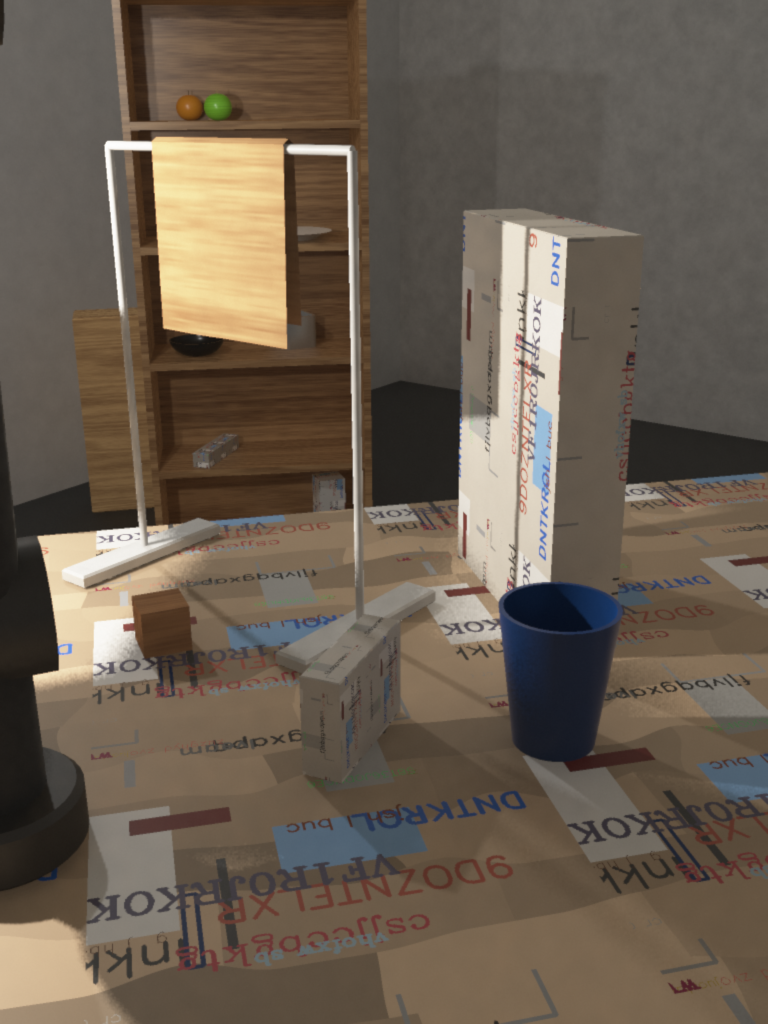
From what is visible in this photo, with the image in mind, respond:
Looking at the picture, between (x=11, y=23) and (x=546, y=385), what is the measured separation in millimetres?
2843

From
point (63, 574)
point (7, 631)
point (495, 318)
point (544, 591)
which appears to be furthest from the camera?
point (63, 574)

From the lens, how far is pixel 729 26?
3635 millimetres

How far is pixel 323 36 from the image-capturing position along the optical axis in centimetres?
266.2

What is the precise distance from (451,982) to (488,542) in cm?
45.2

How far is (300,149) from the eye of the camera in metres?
0.759

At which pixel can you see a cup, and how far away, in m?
[557,665], 0.655 m

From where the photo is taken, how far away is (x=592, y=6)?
3.891 m

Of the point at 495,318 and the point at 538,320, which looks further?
the point at 495,318

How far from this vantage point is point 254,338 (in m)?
0.830

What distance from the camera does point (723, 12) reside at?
3634 mm

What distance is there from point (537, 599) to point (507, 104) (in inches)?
151.61

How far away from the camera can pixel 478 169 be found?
434.6cm

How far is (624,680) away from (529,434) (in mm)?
190

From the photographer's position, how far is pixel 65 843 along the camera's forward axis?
592 millimetres

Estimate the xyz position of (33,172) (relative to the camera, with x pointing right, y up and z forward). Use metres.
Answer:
(-1.017, 0.985, 3.192)

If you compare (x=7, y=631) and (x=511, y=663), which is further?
(x=511, y=663)

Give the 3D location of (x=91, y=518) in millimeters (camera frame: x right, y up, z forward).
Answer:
(-867, -19, 3262)
